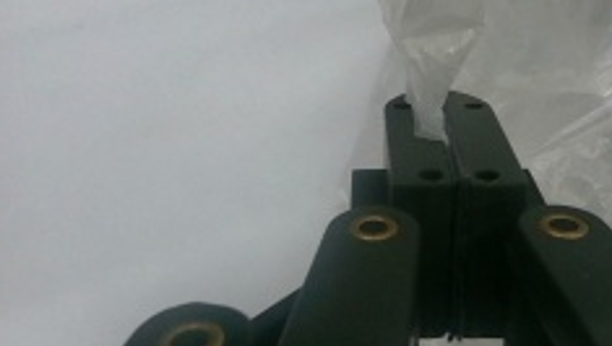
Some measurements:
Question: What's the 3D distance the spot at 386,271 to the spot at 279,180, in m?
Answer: My estimate is 0.124 metres.

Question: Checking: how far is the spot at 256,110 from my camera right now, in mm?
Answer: The spot at 256,110 sits about 211 millimetres away.

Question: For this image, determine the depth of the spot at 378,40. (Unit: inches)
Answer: Roughly 9.2 inches.

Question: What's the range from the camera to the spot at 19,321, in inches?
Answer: Estimated at 6.4 inches.

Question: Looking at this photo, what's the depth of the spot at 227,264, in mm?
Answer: Maybe 173 millimetres.

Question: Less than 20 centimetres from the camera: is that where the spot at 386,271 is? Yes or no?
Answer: yes

